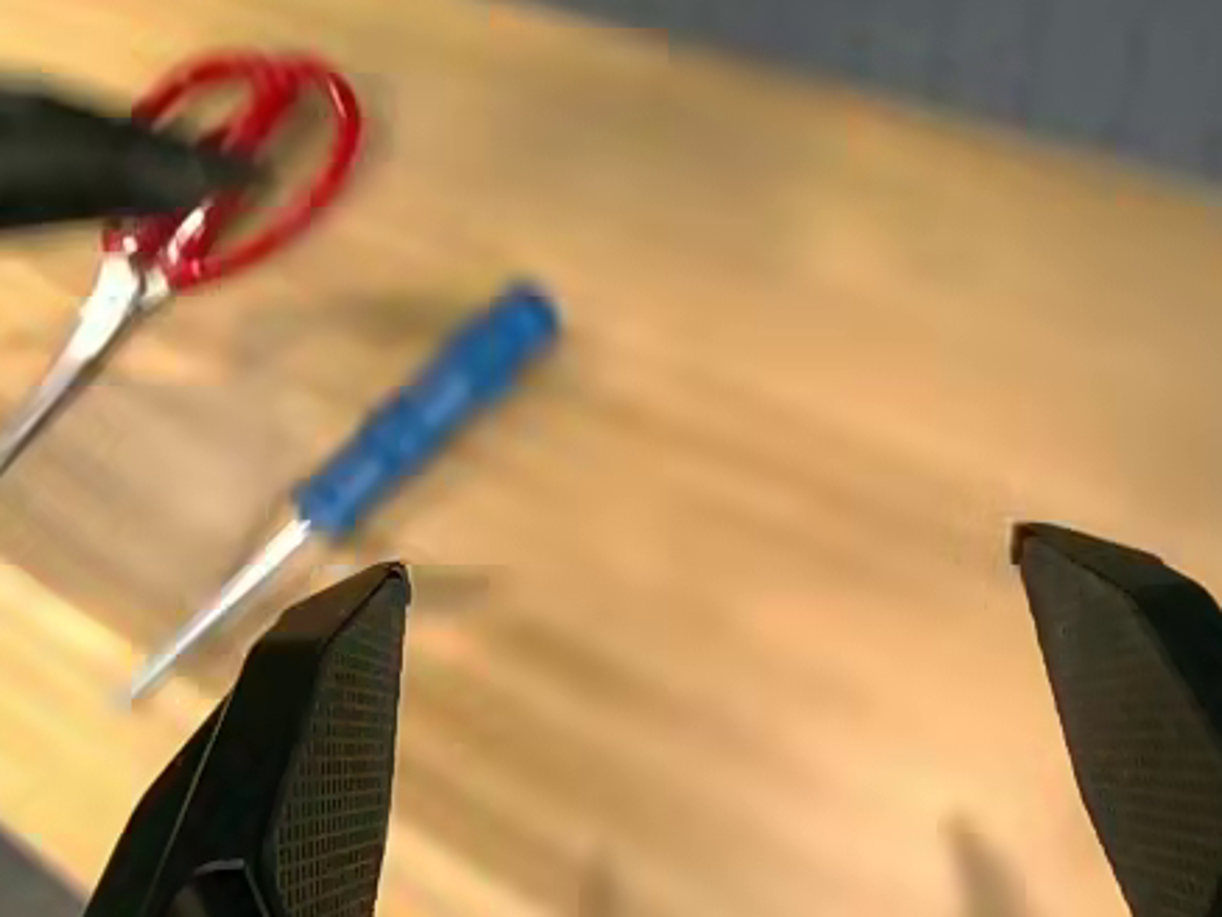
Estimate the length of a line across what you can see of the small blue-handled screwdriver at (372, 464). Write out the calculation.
Physical size ≈ 15.6 cm
Edge pixels: (130, 692), (546, 302)
Size in the image = √((546 − 130)² + (692 − 302)²) = 570 px
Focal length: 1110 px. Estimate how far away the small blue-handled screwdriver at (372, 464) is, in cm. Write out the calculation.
Depth = focal length × physical size ÷ size in the image = 1110 × 15.6 ÷ 570 = 30.4 cm
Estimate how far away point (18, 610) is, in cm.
30.6
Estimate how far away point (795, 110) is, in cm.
34.3
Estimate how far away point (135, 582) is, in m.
0.306
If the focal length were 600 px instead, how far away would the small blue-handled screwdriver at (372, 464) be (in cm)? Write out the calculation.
Depth = focal length × physical size ÷ size in the image = 600 × 15.6 ÷ 570 = 16.4 cm
